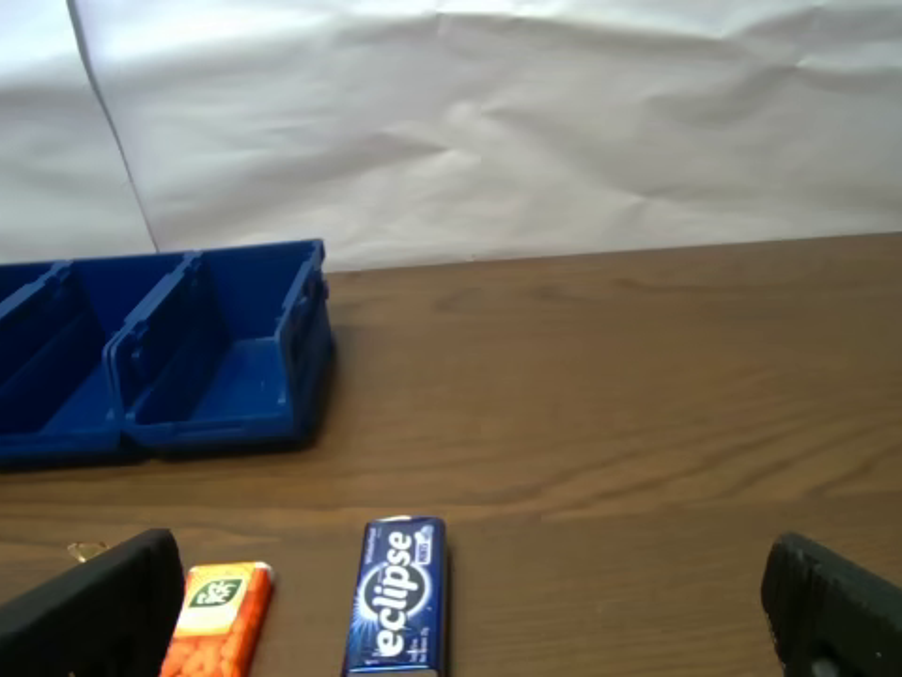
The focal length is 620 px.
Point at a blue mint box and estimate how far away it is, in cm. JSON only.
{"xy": [397, 593], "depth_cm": 26.1}
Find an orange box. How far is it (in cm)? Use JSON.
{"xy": [218, 612], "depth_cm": 26.6}
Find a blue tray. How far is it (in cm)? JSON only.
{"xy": [126, 358], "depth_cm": 35.2}
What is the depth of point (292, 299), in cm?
37.7
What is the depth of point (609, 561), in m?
0.298
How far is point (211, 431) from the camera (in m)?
0.358
